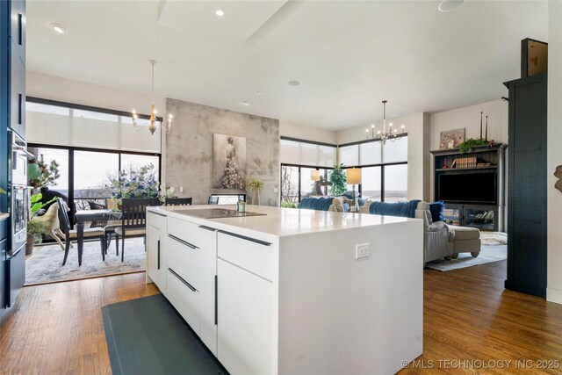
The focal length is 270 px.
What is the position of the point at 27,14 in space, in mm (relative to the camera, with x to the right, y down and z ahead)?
(-3029, -2068, 3207)

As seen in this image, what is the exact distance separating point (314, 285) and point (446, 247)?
3728mm

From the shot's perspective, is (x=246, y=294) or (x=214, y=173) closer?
(x=246, y=294)

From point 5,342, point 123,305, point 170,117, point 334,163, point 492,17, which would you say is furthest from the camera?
point 334,163

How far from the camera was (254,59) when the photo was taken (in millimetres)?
4285

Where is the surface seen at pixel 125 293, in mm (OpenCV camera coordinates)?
(-1610, 1098, 2771)

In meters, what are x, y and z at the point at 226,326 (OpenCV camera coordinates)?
(-0.29, 0.75, 1.44)

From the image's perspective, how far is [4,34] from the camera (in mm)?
2203

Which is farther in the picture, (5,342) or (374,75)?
(374,75)

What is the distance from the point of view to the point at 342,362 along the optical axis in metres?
1.28

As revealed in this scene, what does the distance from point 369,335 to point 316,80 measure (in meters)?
4.68

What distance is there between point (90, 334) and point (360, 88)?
18.4ft

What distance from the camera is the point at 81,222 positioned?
389 cm

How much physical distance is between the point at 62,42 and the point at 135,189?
2.37 meters

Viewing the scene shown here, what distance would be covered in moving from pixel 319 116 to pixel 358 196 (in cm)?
294

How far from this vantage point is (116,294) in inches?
108

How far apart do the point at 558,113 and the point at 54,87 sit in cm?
749

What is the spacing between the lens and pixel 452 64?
4.45 metres

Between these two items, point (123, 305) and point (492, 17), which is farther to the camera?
point (492, 17)

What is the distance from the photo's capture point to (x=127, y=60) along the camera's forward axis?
4340 millimetres

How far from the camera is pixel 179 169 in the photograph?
641 cm

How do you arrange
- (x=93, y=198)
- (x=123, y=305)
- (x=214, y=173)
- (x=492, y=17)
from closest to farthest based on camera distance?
(x=123, y=305) → (x=492, y=17) → (x=93, y=198) → (x=214, y=173)

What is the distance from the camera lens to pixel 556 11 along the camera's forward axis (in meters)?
2.56
